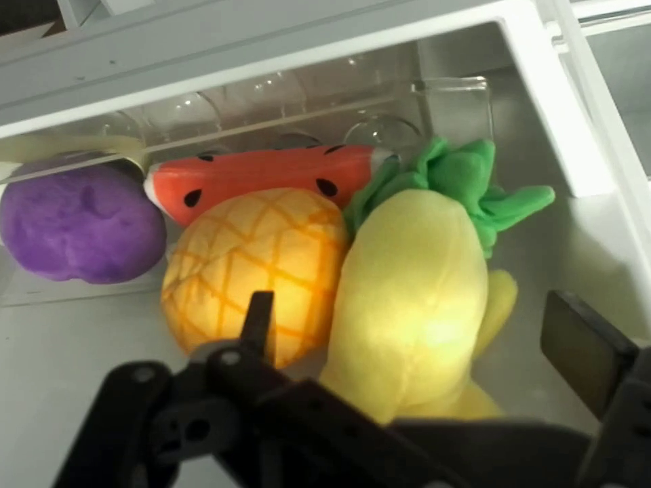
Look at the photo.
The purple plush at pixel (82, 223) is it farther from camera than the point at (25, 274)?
no
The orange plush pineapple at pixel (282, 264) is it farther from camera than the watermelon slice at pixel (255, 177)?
no
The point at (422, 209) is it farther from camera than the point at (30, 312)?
no
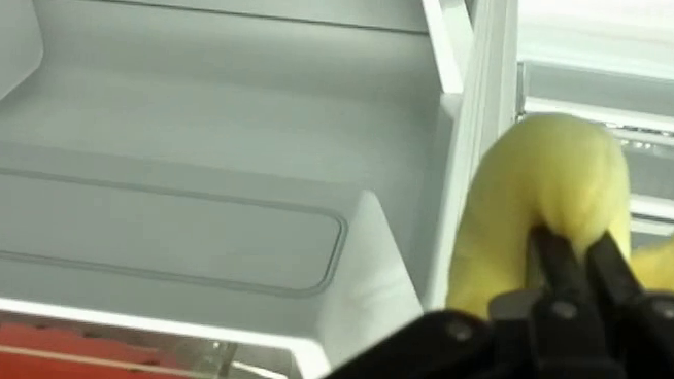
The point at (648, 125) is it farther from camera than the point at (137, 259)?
yes
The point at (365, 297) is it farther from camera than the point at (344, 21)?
no
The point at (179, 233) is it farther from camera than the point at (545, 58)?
no
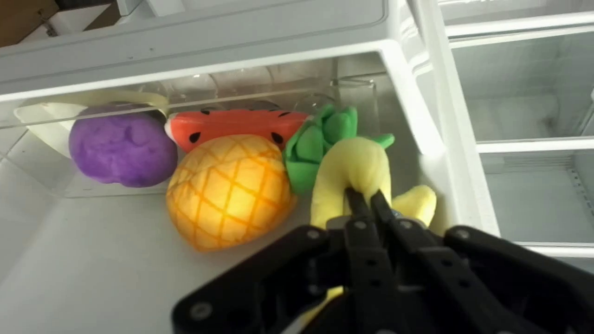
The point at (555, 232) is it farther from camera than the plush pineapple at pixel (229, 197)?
yes
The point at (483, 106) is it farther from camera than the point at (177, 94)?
yes
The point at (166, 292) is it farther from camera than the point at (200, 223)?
yes
